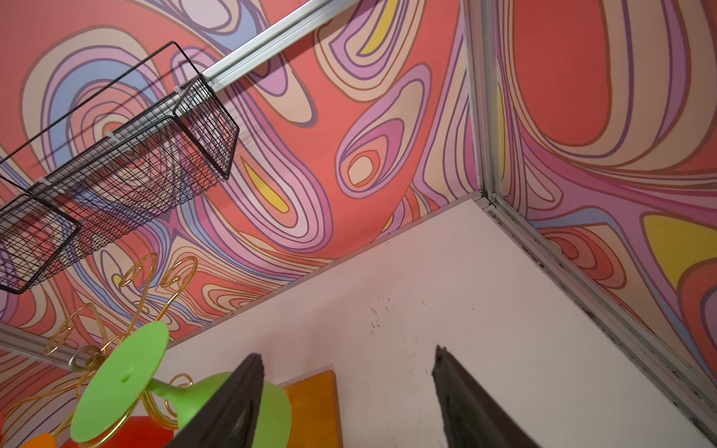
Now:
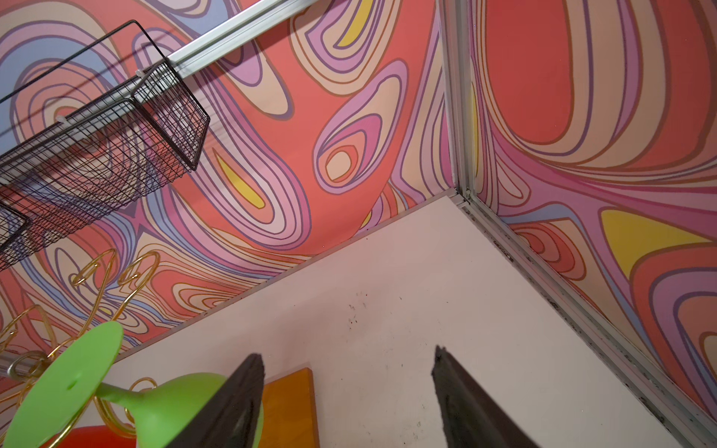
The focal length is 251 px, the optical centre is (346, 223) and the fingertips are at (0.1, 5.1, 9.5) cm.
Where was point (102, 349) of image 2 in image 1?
[150, 348]
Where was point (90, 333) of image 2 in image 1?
[139, 333]
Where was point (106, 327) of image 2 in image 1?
[152, 327]
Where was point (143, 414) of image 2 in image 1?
[184, 409]
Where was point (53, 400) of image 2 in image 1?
[110, 391]
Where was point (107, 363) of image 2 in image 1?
[156, 360]
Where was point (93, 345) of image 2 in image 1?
[142, 344]
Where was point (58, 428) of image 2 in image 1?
[117, 417]
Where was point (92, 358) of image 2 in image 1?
[142, 356]
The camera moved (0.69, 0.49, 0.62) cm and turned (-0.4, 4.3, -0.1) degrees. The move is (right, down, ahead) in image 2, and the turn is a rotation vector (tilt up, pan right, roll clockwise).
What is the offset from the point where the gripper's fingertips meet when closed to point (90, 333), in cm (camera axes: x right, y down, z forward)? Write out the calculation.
Same point in image 1: (139, 333)
Lens distortion: small
Without the rotation = (139, 333) rotated by (0.4, -4.3, 0.1) degrees = (106, 338)
Parallax in x = 106 - 90 = 16 px
Pixels from centre = 106 - 346 = -240 px
Depth = (focal length × move right - pixels from centre × move ahead) / parallax = (251 × 0.69 - (-240) × 0.62) / 16 = (173.19 - (-148.8)) / 16 = 321.99 / 16 = 20.1 cm
Right of the camera ≈ -20.6 cm
Down from the camera ≈ 8.3 cm
Offset = (right, down, depth) - fingertips = (-20.6, 8.3, 20.1) - (0.1, 5.1, 9.5) = (-20.7, 3.2, 10.6) cm
Between the fingers? no
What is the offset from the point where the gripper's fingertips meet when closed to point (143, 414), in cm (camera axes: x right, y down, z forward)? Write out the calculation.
Same point in image 1: (184, 409)
Lens distortion: small
Without the rotation = (184, 409) rotated by (0.4, -4.3, 0.1) degrees = (157, 416)
Parallax in x = 157 - 143 = 14 px
Pixels from centre = 157 - 346 = -189 px
Depth = (focal length × move right - pixels from centre × move ahead) / parallax = (251 × 0.69 - (-189) × 0.62) / 14 = (173.19 - (-117.18)) / 14 = 290.37 / 14 = 20.7 cm
Right of the camera ≈ -16.8 cm
Down from the camera ≈ 14.8 cm
Offset = (right, down, depth) - fingertips = (-16.8, 14.8, 20.7) - (0.1, 5.1, 9.5) = (-16.9, 9.7, 11.2) cm
Between the fingers? no
